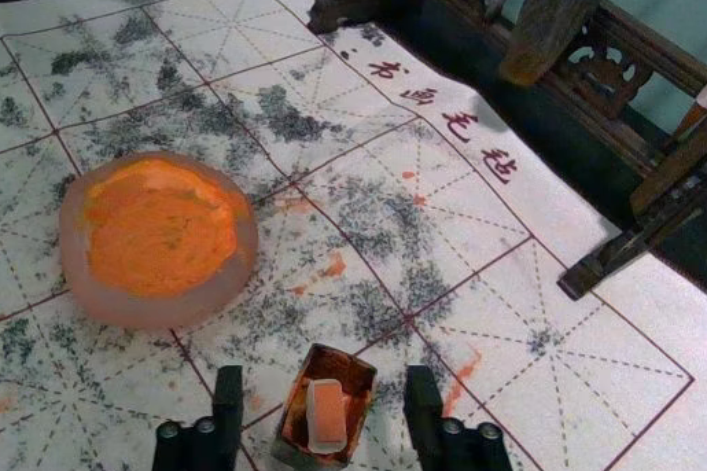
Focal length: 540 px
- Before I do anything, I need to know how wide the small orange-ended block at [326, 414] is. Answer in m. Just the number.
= 0.012
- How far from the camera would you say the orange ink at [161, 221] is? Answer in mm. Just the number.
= 266
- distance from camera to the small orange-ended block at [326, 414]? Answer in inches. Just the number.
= 6.6
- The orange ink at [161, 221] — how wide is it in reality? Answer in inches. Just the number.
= 3.0
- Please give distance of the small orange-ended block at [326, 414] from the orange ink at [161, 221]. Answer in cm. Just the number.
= 13.8
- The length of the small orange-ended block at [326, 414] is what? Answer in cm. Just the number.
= 2.3
